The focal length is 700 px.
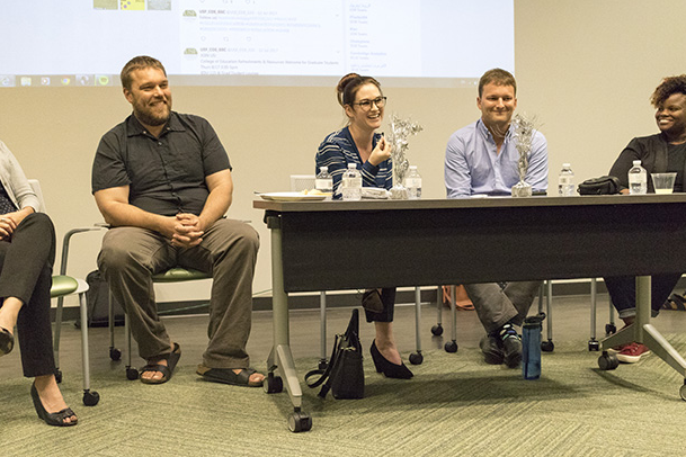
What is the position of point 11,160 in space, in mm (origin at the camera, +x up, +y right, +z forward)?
(267, -1298, 2716)

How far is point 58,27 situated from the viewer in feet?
13.1

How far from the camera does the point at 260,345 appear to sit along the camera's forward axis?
138 inches

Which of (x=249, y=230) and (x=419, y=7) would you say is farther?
(x=419, y=7)

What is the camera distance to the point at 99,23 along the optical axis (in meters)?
4.04

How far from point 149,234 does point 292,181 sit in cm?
63

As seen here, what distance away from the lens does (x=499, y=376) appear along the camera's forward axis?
2.78 m

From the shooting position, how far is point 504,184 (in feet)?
10.4

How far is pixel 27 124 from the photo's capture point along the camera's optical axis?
409 cm

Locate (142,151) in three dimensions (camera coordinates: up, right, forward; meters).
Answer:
(0.32, -0.84, 2.93)

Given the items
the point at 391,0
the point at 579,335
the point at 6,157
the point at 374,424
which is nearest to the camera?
the point at 374,424

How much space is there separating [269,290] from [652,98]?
94.3 inches

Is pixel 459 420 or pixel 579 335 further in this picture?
pixel 579 335

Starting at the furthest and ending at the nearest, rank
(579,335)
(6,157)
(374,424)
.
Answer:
(579,335) → (6,157) → (374,424)

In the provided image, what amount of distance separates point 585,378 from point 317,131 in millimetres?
2394

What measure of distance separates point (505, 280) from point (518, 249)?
0.11 metres

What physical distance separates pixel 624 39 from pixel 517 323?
9.38 feet

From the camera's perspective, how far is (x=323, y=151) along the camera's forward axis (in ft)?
9.32

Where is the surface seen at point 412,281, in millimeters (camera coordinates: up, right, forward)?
(-170, 222, 2245)

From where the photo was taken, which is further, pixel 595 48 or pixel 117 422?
pixel 595 48

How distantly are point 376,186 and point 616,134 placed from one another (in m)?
2.87

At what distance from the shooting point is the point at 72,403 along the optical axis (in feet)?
8.08

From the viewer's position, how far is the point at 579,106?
4.94m
